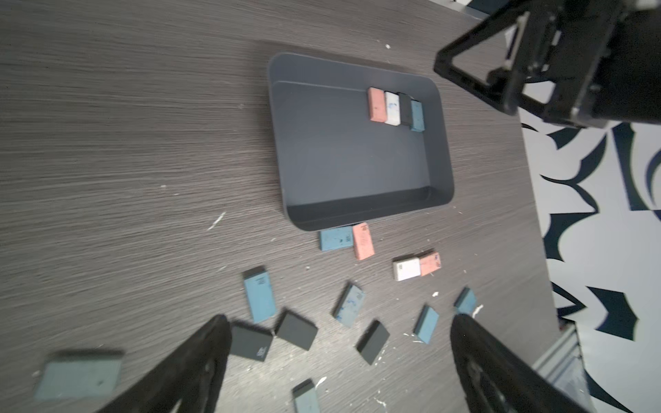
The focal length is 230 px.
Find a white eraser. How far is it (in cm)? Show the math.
Pixel: (393, 119)
Endpoints: (392, 93), (392, 125)
Size in the image = 125 - 93 = 32 px
True size: about 4.8 cm
Depth = focal length * true size / size in the image = 230 * 4.8 / 32 = 34.5 cm
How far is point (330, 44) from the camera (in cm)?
33.0
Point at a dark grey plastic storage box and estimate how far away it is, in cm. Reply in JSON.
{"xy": [361, 169], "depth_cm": 33.1}
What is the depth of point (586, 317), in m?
0.562
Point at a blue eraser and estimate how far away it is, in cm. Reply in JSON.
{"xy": [425, 326], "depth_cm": 35.0}
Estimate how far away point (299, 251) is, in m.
0.280
